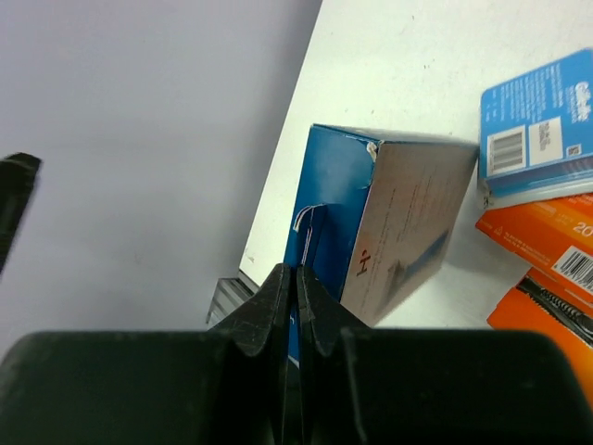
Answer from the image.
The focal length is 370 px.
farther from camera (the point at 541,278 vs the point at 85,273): The point at 85,273.
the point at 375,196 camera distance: 0.140 m.
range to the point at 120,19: 0.454 m.
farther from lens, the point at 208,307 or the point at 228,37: The point at 208,307.
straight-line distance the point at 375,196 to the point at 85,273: 0.516 m.
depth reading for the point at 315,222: 0.144 m.
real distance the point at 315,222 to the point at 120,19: 0.461 m.
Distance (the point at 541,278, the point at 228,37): 0.502 m.
